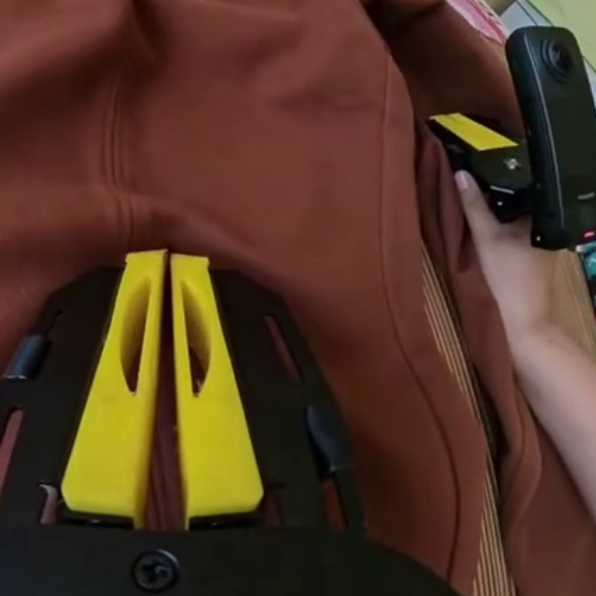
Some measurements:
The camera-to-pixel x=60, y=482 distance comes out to 5.6 centimetres.
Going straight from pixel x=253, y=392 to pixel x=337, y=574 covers 4.1 centimetres.
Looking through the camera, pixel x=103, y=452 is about 6.3 centimetres away.
